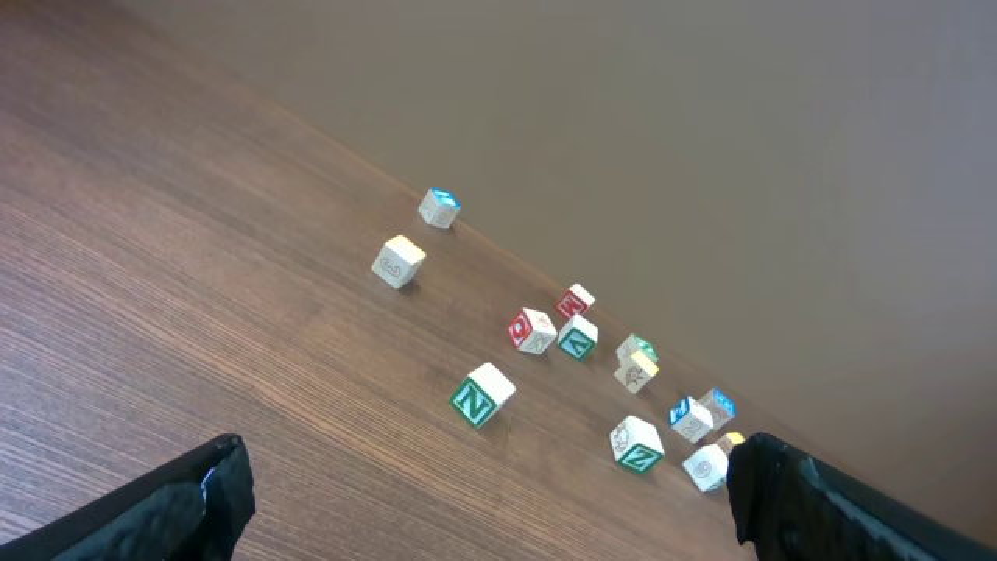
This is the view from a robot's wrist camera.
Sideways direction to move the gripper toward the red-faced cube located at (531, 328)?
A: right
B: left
A: right
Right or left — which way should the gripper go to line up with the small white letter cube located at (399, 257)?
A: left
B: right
A: left
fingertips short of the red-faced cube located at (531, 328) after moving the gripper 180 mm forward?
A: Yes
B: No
A: Yes
